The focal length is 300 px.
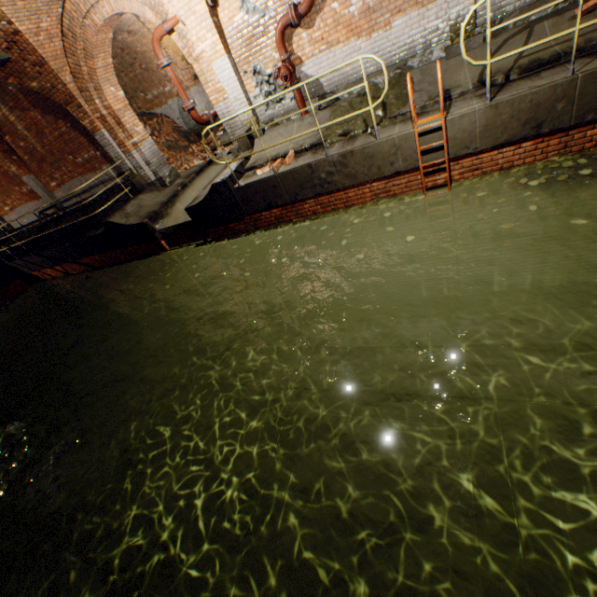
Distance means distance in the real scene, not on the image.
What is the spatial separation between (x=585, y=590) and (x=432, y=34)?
385 inches

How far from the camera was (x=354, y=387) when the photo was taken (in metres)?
7.89

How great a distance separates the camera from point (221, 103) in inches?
310

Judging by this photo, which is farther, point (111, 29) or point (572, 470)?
point (111, 29)

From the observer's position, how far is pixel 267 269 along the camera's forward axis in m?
8.85

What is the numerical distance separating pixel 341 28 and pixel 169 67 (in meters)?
4.38

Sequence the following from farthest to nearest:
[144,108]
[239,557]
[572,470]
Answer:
[144,108]
[239,557]
[572,470]

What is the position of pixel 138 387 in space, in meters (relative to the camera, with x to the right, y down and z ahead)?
(-6.27, 3.49, 11.70)

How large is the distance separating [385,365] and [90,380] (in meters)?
12.9

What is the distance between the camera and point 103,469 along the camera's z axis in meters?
9.68

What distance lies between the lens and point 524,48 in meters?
4.21

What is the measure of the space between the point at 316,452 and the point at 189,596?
12.3 feet

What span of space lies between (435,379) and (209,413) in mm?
6799

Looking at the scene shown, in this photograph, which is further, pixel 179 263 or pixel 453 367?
pixel 179 263

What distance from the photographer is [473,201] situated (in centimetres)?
589

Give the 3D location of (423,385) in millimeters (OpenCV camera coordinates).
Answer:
(3019, 2099, 7184)

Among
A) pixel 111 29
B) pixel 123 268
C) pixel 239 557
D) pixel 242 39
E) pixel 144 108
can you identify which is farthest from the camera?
pixel 144 108

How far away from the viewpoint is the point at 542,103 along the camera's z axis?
14.9 ft

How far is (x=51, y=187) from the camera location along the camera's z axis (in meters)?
12.0

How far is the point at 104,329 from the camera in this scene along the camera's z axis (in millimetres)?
14781

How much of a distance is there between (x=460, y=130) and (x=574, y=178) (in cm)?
219

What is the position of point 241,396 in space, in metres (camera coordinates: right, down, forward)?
(-1.79, 3.08, 9.33)

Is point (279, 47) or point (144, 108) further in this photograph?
point (144, 108)
